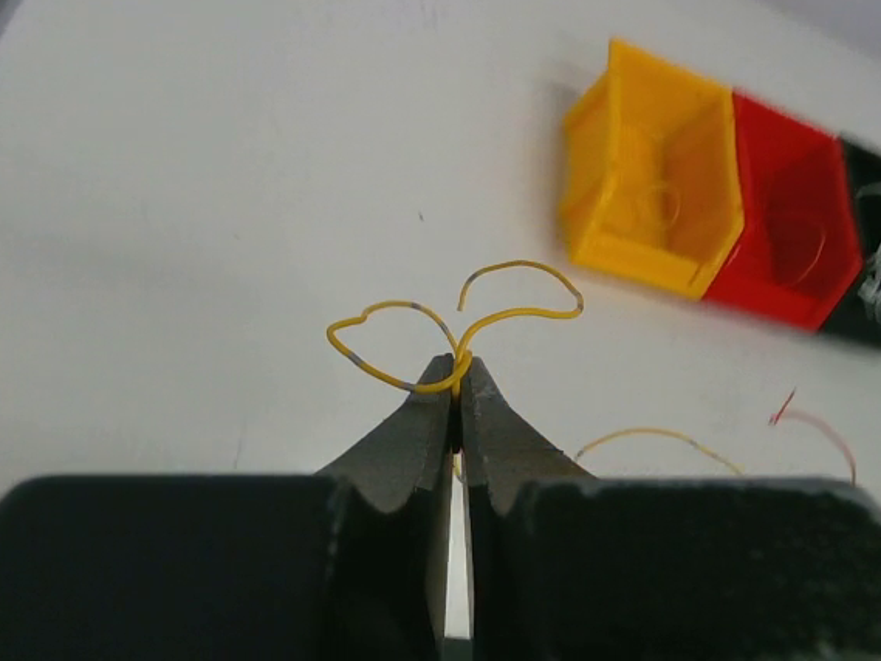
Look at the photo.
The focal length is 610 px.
Which side of the frame, right or left, is free of the yellow bin at 651,208?
(A) left
(B) right
Answer: A
Which edge of the photo, right or left, is the red bin at 795,259 nearer to?
(A) right
(B) left
Answer: A
